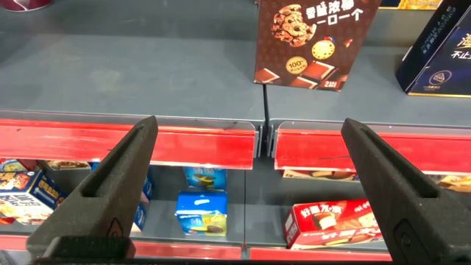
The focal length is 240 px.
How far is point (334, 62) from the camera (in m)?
0.217
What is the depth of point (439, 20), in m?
0.202
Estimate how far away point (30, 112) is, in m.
0.225
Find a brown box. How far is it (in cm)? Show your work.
Pixel: (313, 40)
Edge pixels: (257, 38), (361, 45)
Span in pixels = √((361 − 257)² + (45 − 38)²) = 104 px
Physical span ≈ 8.7 cm
Depth = focal length × physical span ÷ span in pixels = 240 × 8.7 ÷ 104 = 20.1 cm
